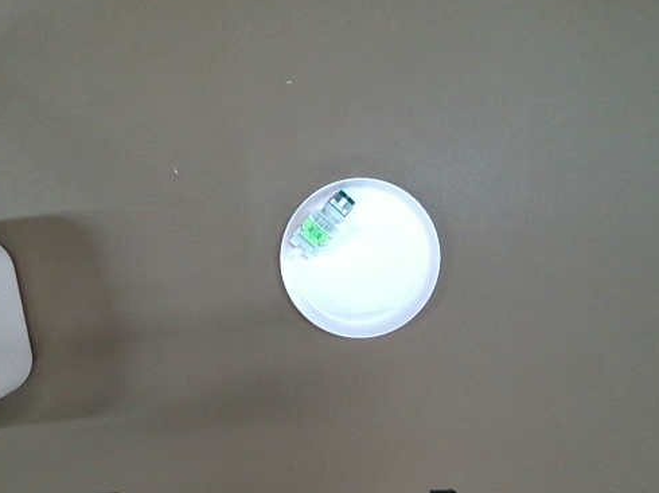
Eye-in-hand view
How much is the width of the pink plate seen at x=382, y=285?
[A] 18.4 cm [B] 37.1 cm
A
